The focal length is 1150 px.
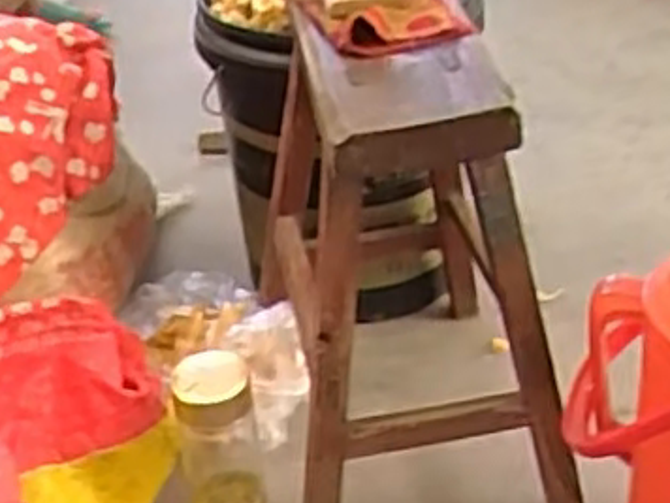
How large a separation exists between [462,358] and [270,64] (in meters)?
0.407

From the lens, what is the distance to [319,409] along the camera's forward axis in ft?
3.300

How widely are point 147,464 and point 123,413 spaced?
0.168ft

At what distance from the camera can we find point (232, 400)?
97.2 centimetres

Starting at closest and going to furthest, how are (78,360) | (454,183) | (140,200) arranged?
(78,360) → (454,183) → (140,200)

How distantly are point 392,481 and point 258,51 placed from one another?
1.464ft

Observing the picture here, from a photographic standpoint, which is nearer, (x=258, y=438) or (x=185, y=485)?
(x=185, y=485)

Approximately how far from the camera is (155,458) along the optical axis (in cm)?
104.4

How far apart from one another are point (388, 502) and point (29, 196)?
0.466 m

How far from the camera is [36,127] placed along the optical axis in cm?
115.3

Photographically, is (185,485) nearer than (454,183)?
Yes

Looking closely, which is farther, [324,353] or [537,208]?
[537,208]

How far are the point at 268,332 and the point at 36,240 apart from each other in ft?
0.852

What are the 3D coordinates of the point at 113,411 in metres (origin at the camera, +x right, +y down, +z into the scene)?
(-0.201, 0.146, 1.045)

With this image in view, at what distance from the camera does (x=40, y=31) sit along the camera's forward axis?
48.91 inches

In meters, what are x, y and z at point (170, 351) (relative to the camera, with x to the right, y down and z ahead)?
(-0.180, 0.109, 1.253)

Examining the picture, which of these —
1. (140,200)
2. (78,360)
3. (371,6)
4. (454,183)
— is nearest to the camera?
(371,6)

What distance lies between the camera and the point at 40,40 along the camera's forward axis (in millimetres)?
1229

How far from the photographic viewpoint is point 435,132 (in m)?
0.830

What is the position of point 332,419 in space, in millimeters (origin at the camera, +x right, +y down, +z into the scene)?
(-3, 144, 1000)

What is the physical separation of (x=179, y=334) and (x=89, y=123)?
249 mm

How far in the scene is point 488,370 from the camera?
4.282ft

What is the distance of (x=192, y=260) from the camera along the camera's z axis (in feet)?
4.561
